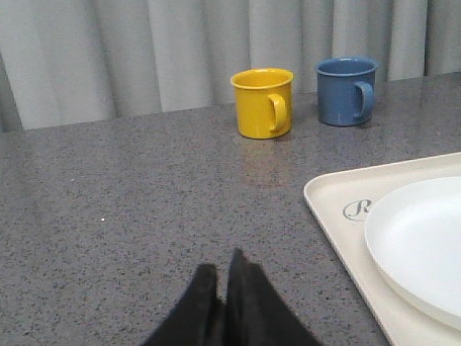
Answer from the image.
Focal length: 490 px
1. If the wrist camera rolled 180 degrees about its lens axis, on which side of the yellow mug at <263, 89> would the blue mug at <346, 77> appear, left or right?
Left
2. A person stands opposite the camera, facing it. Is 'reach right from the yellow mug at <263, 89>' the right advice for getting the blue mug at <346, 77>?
No
